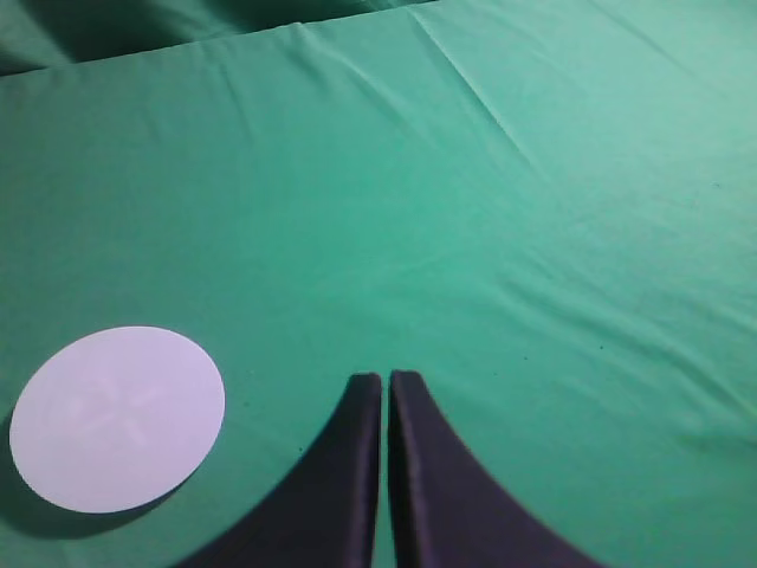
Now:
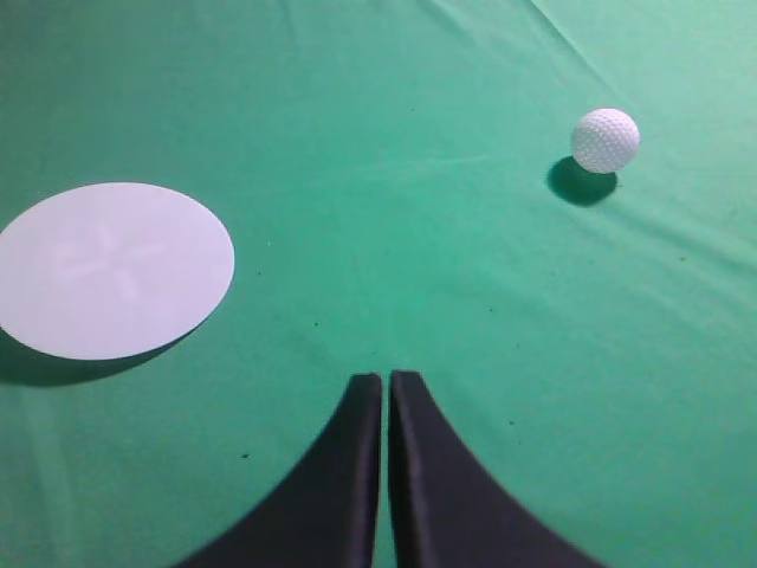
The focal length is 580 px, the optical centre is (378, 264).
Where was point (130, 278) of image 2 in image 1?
[136, 426]
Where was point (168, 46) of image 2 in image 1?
[135, 163]
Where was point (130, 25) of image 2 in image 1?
[96, 142]
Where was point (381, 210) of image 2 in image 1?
[346, 324]
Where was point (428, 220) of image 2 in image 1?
[388, 331]
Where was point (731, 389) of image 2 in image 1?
[642, 470]
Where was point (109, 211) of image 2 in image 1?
[108, 359]
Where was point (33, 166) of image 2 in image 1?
[30, 313]
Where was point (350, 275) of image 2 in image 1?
[325, 395]
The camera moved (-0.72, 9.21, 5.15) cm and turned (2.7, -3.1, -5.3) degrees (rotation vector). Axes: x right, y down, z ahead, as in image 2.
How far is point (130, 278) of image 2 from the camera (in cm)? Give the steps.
Match in image 1: (136, 426)
Lens distortion: small
With the camera's turn undone = (136, 426) rotated by (-2.7, 3.1, 5.3) degrees = (154, 430)
Parallax in y = 430 - 278 = 152 px
Pixels from centre = 430 - 264 = 166 px
Depth = (focal length * move down - pixels from centre * move ahead) / parallax = (580 * 9.21 - 166 * 5.15) / 152 = (5341.8 - 854.9) / 152 = 4486.9 / 152 = 29.5 cm
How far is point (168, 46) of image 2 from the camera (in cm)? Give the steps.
Match in image 1: (135, 163)
Lens distortion: small
With the camera's turn undone = (135, 163) rotated by (-2.7, 3.1, 5.3) degrees = (182, 173)
Parallax in y = 173 - 46 = 127 px
Pixels from centre = 173 - 264 = -91 px
Depth = (focal length * move down - pixels from centre * move ahead) / parallax = (580 * 9.21 - (-91) * 5.15) / 127 = (5341.8 - (-468.65)) / 127 = 5810.45 / 127 = 45.8 cm
